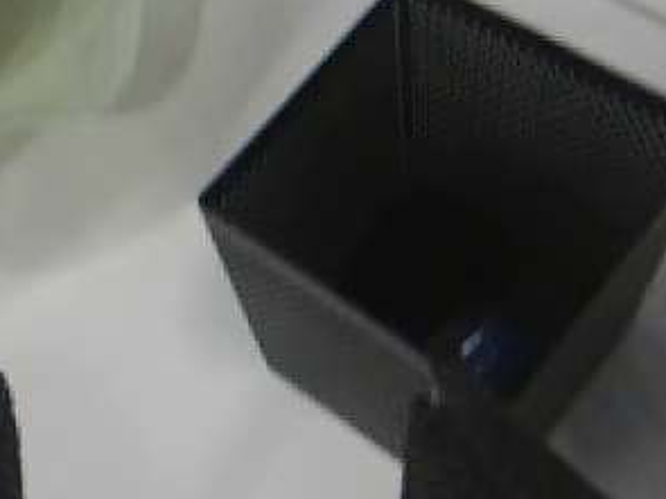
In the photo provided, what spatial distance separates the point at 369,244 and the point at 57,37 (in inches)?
5.28

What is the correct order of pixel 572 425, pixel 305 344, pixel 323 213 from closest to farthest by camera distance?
1. pixel 305 344
2. pixel 323 213
3. pixel 572 425

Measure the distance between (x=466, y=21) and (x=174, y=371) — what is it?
0.452 feet

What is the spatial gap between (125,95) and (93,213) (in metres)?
0.043

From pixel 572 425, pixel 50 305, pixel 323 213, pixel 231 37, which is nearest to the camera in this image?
pixel 323 213

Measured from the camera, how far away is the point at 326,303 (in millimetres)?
207

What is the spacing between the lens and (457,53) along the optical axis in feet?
0.784

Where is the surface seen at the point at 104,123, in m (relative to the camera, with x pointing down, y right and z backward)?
(-0.041, -0.073, -0.351)

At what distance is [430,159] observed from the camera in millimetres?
289

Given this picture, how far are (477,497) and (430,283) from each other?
0.214 metres

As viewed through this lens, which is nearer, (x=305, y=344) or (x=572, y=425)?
(x=305, y=344)

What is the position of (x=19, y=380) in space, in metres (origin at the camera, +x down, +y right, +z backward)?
(0.038, -0.090, -0.316)

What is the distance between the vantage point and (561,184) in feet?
0.852

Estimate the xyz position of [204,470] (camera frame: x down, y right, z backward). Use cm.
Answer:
(5.9, -3.5, -30.1)

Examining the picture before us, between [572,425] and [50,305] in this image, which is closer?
[572,425]

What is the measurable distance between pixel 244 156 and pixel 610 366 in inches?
5.30

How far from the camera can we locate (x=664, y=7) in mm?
350

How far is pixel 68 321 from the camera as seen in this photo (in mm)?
322

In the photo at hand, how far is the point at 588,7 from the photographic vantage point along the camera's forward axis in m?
0.352

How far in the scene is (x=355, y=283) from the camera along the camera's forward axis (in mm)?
311

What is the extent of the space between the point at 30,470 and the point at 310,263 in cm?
9.9

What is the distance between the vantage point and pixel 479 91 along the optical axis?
24.7 cm

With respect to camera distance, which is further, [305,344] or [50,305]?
[50,305]
